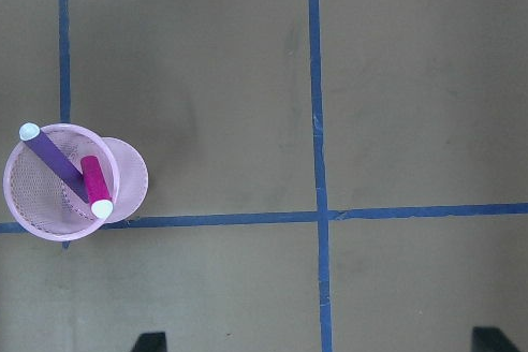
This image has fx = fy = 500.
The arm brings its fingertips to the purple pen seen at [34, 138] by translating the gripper 7.2 in to the left, 2.0 in up and 7.7 in forward.
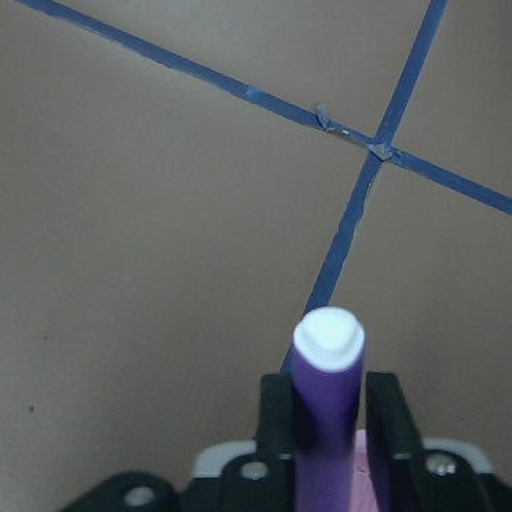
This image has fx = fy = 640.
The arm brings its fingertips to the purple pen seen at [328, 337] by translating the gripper 0.0 in to the left, 1.0 in up and 0.5 in back.
